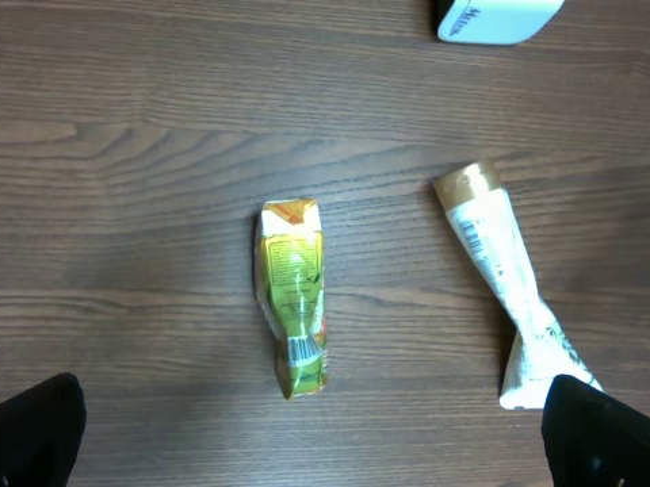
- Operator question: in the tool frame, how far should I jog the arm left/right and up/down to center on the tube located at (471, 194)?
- 0.119 m right / 0.036 m down
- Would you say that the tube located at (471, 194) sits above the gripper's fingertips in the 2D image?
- yes
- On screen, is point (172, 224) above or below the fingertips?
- above
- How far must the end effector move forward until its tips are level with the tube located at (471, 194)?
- 0.236 m
